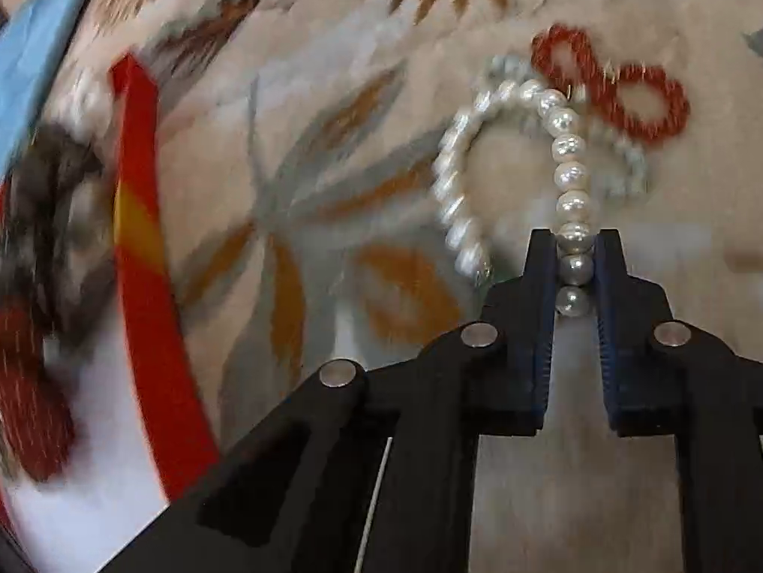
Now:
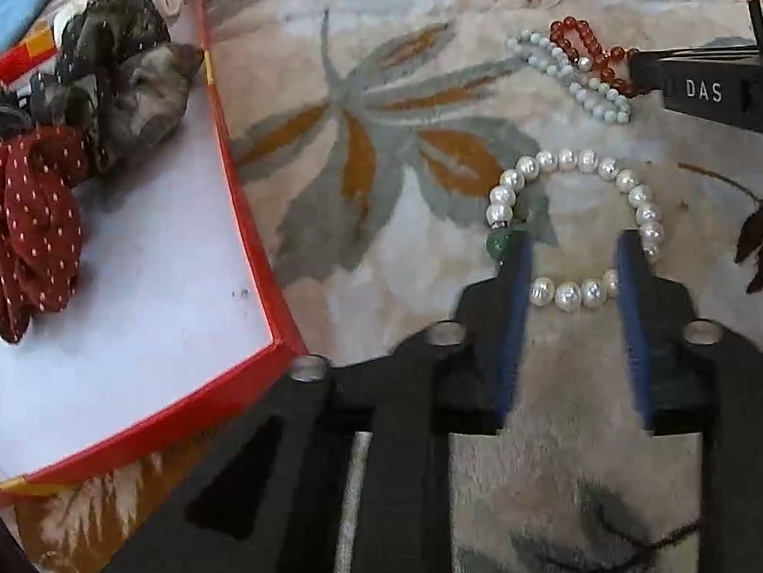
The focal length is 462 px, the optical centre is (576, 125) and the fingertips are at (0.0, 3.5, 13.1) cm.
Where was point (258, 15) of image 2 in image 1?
[194, 102]
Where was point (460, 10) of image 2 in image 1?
[412, 44]
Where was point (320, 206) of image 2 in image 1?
[252, 369]
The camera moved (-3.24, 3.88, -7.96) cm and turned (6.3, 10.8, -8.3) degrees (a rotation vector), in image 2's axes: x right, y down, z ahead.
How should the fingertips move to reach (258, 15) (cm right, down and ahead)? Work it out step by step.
Same point in image 1: (194, 102)
Lens distortion: too large to triangulate
Estimated depth ~ 21.6 cm
Right of the camera ~ -18.5 cm
Down from the camera ~ -6.4 cm
From the fingertips = (right, down, depth) - fingertips = (-18.5, -6.4, 21.6) - (0.0, 3.5, 13.1) = (-18.5, -9.9, 8.5) cm
Between the fingers? no
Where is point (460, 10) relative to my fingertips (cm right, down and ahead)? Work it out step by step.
Same point in image 1: (412, 44)
Lens distortion: small
With the camera's turn undone = (412, 44) rotated by (-6.3, -10.8, 8.3) degrees = (321, 60)
Parallax in x = 321 - 460 = -139 px
Pixels from centre = 321 - 576 = -255 px
Depth = (focal length * move right - pixels from centre * move ahead) / parallax = (462 * (-3.24) - (-255) * (-7.96)) / (-139) = (-1496.88 - 2029.8) / (-139) = -3526.68 / (-139) = 25.4 cm
Right of the camera ~ -6.7 cm
Down from the camera ~ -6.6 cm
From the fingertips = (right, down, depth) - fingertips = (-6.7, -6.6, 25.4) - (0.0, 3.5, 13.1) = (-6.7, -10.1, 12.3) cm
Between the fingers? no
